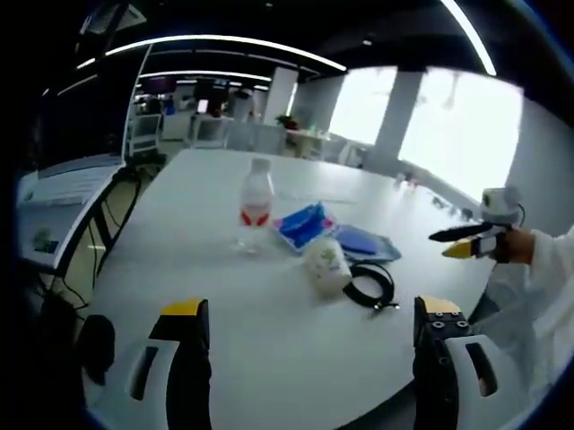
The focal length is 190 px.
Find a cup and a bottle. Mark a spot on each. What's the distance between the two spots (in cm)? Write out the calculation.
Cup: at (324, 257), depth ≈ 30.9 cm
Bottle: at (257, 193), depth ≈ 29.1 cm
Difference across the image ≈ 14.8 cm
Depth difference = 30.9 - 29.1 = 1.8 cm
Total distance = √(difference across the image² + depth difference²) = √(14.8² + 1.8²) = 14.9 cm
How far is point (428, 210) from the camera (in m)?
0.97
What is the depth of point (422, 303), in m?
0.09
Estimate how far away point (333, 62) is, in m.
3.33
